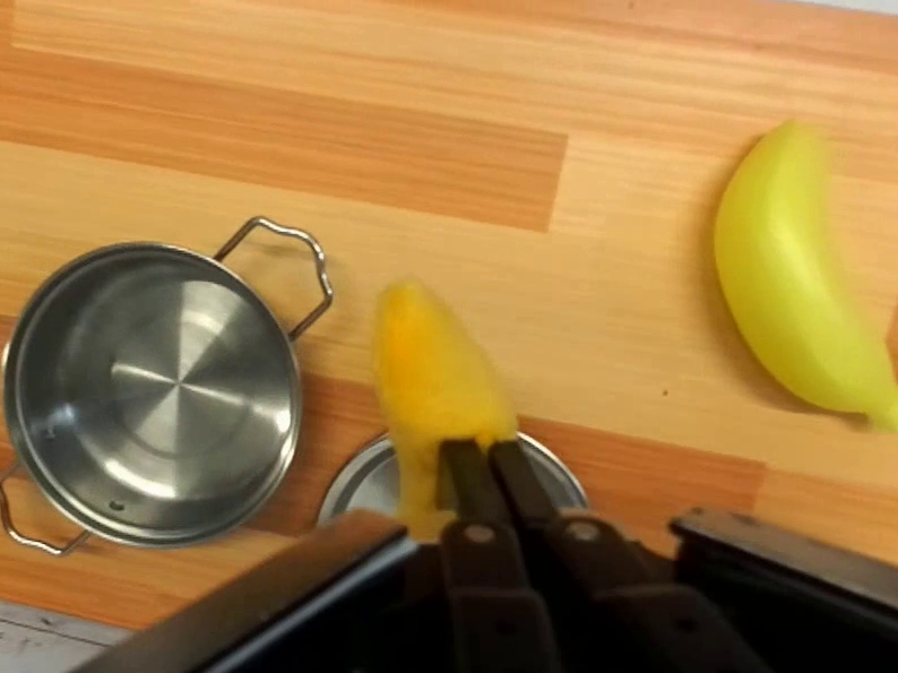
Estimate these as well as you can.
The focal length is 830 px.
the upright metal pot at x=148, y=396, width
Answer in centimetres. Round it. 10 cm
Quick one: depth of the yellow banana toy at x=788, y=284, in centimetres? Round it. 24 cm
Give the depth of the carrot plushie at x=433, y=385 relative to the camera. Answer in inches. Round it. 7 in
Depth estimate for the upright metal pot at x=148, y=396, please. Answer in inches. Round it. 12 in
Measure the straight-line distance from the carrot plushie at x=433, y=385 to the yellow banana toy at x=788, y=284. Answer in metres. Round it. 0.13 m
